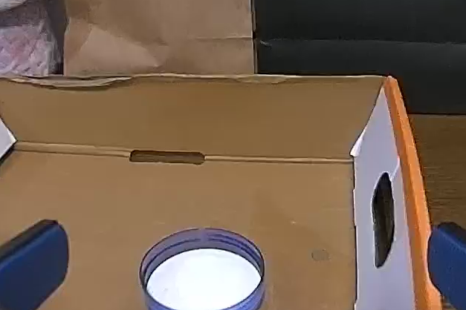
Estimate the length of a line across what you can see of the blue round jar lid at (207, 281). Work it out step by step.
Actual span ≈ 6.9 cm
Edges: (140, 281), (264, 281)
Span in the image = 264 − 140 = 124 px
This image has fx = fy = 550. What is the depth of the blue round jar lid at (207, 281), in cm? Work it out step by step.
Depth = focal length × actual span / span in the image = 550 × 6.9 / 124 = 30.6 cm
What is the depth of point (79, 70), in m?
0.554
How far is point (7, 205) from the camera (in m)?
0.369
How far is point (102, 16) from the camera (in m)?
0.537
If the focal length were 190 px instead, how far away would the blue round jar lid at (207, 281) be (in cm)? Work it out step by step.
Depth = focal length × actual span / span in the image = 190 × 6.9 / 124 = 10.6 cm
